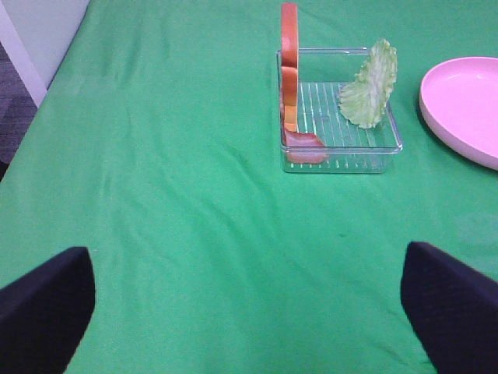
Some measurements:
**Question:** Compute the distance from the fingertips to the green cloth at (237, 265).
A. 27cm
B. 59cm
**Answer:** A.

